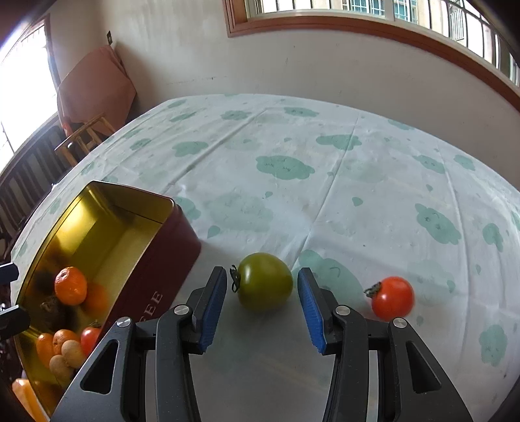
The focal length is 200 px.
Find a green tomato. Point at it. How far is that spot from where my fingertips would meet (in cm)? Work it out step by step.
Where the fingertips would meet: pixel (262, 274), depth ≈ 12.9 cm
Green tomato: pixel (262, 279), depth ≈ 10.8 cm
Ahead = object depth - fingertip depth = 10.8 - 12.9 = -2.1 cm
Right of the fingertips ≈ 0.0 cm
Down from the fingertips ≈ -0.4 cm
Distance = √(ahead² + right² + down²) = √((-2.1)² + 0.0² + (-0.4)²) = 2.1 cm
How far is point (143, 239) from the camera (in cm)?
17.5
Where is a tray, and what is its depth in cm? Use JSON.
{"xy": [132, 242], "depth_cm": 17.4}
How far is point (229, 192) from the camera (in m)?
0.20
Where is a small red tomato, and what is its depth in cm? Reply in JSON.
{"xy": [392, 295], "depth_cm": 9.6}
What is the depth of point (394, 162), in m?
0.21
